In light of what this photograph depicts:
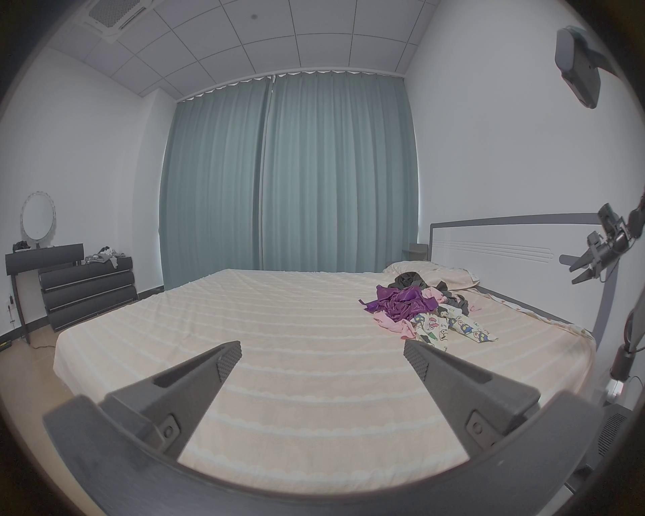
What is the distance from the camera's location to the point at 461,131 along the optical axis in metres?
0.899

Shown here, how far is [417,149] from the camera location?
163.8cm

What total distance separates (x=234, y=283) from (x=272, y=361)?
846mm

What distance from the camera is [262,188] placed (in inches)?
68.83

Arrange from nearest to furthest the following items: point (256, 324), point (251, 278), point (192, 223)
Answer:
point (256, 324) → point (251, 278) → point (192, 223)

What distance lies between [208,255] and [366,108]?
2.538m

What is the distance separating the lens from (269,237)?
5.916ft

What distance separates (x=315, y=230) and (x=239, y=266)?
0.940 meters

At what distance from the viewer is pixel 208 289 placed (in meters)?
0.938

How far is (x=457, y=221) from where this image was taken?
112.2 cm

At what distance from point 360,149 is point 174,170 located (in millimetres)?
2380

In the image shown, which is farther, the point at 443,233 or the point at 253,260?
the point at 253,260

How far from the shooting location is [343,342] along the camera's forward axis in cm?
48.9

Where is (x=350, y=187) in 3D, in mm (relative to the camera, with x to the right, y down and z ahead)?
(296, -722, 1717)

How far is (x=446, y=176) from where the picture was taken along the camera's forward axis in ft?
3.958

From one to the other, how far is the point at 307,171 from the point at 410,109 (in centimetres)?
155.9

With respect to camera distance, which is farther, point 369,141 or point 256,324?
point 369,141

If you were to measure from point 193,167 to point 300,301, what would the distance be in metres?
2.203

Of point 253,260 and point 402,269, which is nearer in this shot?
point 402,269

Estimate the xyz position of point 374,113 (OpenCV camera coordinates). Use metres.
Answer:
(0.614, -1.679, 1.617)

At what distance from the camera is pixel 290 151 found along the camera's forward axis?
1.693m

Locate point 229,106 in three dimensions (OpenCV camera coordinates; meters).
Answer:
(-1.186, -1.952, 1.638)

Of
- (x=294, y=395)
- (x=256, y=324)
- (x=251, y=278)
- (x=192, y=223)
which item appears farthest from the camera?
(x=192, y=223)
